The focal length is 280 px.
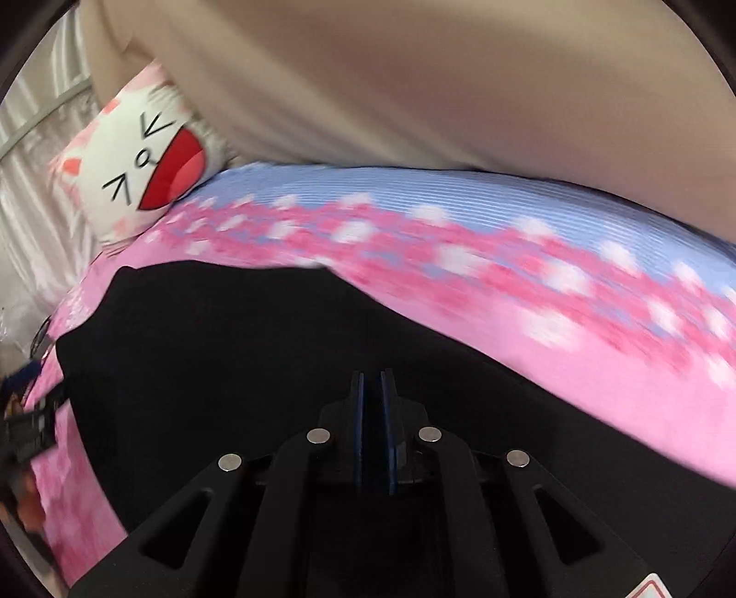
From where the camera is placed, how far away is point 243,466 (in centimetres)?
6.1

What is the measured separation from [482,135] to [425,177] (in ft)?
0.308

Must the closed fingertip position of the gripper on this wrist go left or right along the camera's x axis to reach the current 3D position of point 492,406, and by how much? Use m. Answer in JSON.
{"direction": "right", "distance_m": 0.056}

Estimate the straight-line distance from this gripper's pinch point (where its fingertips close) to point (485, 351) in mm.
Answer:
76

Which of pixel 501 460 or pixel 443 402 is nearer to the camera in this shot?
pixel 501 460

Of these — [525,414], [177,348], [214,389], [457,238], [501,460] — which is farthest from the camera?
[457,238]

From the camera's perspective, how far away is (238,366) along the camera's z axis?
14.9 cm

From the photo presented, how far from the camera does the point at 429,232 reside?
0.803 ft

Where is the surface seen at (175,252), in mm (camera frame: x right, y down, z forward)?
(-273, -80, 326)

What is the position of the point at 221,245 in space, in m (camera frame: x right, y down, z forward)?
(-0.180, -0.078, 0.304)

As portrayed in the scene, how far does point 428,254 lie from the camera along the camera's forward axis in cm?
22.5

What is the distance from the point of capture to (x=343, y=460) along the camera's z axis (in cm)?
6.9

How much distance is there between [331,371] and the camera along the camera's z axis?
0.466 feet

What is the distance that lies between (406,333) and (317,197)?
25.0 cm

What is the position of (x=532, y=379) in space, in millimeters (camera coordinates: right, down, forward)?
(93, 40, 142)

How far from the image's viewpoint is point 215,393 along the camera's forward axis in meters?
0.137

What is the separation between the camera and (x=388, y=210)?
0.279 meters

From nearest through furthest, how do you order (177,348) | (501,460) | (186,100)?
(501,460) < (177,348) < (186,100)

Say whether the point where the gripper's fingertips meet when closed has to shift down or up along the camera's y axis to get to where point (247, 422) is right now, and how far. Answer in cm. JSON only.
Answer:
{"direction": "down", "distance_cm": 2.0}

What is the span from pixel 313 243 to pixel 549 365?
0.730ft

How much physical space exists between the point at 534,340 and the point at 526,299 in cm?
3.5

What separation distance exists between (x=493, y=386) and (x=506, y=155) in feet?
0.817

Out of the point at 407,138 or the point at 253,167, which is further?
the point at 253,167

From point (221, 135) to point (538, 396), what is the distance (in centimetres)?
60.8

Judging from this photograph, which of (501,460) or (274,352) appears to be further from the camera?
(274,352)

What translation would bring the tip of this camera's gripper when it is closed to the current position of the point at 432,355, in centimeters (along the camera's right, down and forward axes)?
(3.0, -1.3, 1.1)

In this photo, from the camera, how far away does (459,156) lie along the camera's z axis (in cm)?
28.3
